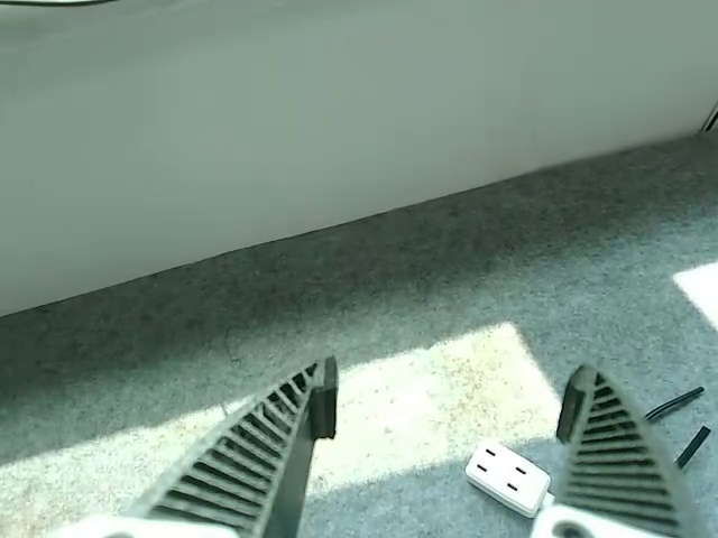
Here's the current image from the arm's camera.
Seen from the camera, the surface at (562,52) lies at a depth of thirty-eight centimetres.
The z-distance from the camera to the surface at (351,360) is forty centimetres.
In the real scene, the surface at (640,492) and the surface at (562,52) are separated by thirty-seven centimetres, point to point.
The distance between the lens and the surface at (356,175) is forty-three centimetres.
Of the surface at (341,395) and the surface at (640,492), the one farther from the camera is the surface at (341,395).
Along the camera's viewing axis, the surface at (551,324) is forty centimetres out.
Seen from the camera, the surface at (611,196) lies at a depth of forty-five centimetres.
